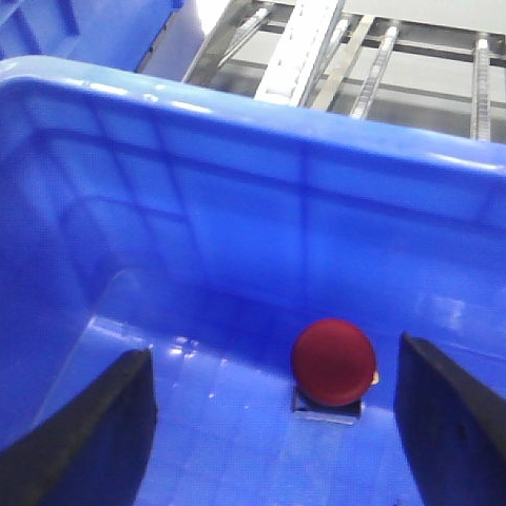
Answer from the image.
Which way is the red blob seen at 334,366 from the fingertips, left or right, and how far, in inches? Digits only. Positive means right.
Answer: 1.1
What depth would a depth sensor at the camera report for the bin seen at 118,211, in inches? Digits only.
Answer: 11.0
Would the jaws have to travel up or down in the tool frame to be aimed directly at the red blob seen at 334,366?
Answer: down
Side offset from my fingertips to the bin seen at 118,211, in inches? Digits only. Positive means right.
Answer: -3.2
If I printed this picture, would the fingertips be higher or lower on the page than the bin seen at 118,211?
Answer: lower
